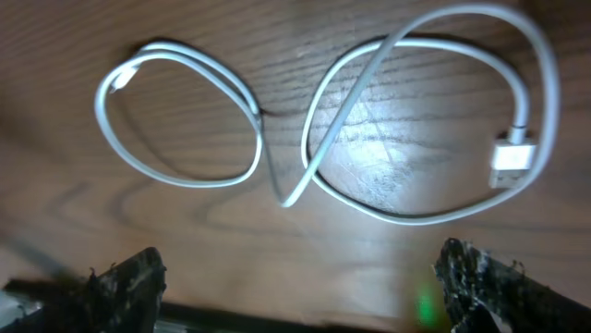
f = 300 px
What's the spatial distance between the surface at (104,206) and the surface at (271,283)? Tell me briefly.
17.1cm
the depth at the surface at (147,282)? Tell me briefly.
Depth: 9.6cm.
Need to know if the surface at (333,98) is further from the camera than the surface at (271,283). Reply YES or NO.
NO
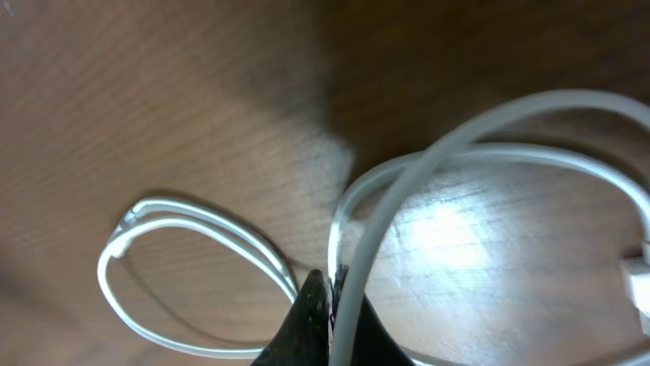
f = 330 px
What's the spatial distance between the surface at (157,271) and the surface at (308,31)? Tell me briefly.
13.7cm
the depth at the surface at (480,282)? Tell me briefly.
Depth: 10.6cm.
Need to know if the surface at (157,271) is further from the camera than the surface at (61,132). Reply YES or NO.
YES
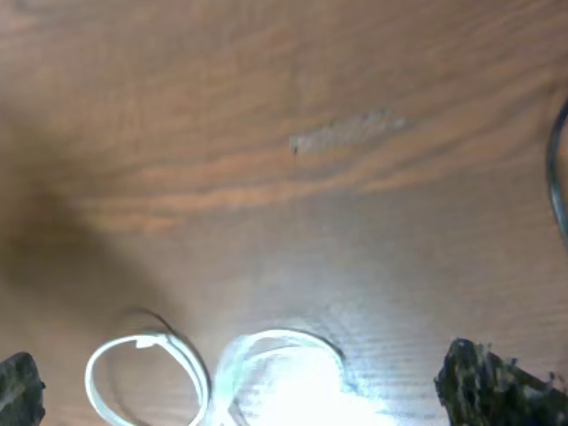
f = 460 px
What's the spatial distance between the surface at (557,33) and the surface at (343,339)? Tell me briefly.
24.2cm
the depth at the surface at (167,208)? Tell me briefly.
Depth: 38.7cm.
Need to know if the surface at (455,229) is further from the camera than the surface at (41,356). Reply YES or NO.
NO
